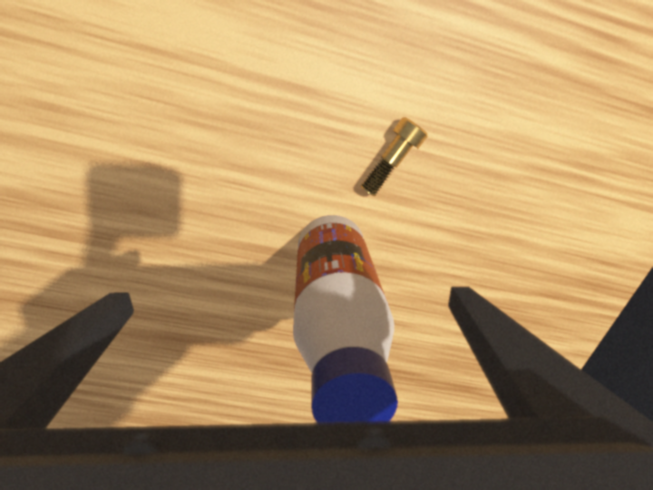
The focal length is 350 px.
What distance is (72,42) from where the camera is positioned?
0.187m

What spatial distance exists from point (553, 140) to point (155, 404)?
353 millimetres

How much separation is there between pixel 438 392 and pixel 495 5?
10.99 inches

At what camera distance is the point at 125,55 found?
0.191 metres

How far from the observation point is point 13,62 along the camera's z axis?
7.47 inches

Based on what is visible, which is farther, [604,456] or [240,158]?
[240,158]

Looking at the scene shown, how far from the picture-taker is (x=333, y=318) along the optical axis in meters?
0.140

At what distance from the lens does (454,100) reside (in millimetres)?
208

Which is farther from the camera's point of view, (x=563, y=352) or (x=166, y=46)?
(x=563, y=352)

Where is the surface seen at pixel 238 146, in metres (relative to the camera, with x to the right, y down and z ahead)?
(-0.053, -0.059, 0.213)

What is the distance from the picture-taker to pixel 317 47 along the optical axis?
0.194 meters

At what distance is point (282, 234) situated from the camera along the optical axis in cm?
23.8

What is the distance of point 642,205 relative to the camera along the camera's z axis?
242 millimetres

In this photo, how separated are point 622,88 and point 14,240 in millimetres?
389

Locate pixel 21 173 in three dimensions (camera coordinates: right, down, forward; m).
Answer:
(-0.184, -0.043, 0.214)

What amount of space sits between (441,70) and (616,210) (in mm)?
158

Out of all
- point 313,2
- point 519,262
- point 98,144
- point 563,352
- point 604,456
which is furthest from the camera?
point 563,352
